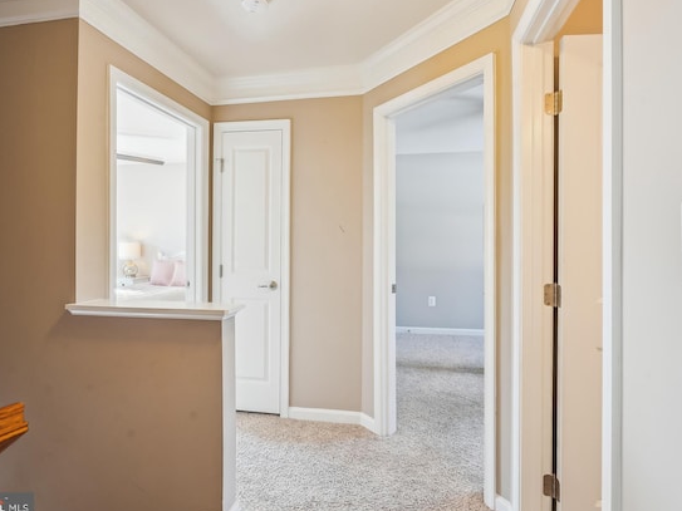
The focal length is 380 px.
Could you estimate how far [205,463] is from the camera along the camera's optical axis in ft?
5.42

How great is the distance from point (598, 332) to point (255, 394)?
2295 millimetres

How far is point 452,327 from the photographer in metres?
5.41

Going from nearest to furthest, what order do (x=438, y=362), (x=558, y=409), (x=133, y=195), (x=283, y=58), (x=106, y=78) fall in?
(x=558, y=409)
(x=106, y=78)
(x=283, y=58)
(x=438, y=362)
(x=133, y=195)

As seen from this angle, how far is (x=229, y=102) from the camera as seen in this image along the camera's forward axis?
2904mm

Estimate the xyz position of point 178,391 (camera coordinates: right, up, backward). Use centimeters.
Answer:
(-70, -59, -168)

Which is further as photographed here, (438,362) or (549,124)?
(438,362)

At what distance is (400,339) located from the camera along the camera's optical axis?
5.09 meters

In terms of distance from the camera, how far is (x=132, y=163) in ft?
20.5

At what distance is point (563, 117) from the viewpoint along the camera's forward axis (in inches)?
58.2

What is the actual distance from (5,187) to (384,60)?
2.18m

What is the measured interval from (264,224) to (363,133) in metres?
0.97

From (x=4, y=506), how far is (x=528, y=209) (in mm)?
2059

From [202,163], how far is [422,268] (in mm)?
3535

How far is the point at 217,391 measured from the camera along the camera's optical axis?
1640 mm

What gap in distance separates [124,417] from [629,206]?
1.98m

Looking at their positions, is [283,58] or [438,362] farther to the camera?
[438,362]

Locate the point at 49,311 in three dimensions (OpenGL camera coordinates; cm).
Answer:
(-135, -26, -181)

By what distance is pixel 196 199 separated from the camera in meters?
2.81

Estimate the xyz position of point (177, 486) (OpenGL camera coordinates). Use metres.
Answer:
(-0.70, -1.00, -1.68)

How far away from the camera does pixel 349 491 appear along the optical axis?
196 centimetres

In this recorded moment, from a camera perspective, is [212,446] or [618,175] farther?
[212,446]

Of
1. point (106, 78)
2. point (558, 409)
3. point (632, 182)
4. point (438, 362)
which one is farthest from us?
point (438, 362)
